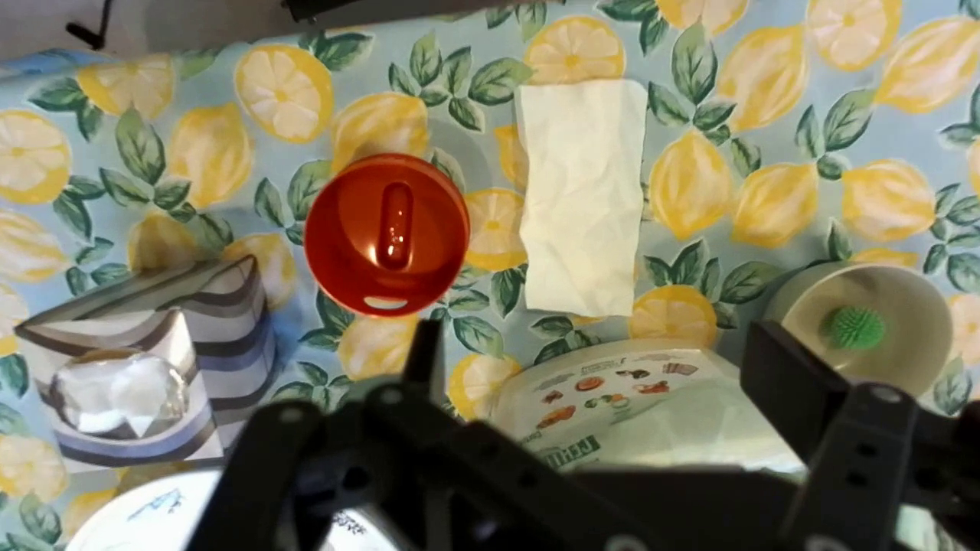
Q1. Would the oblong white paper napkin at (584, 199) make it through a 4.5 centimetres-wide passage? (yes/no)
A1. no

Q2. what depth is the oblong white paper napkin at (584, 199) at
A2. 45 centimetres

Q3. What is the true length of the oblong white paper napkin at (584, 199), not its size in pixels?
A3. 19 centimetres

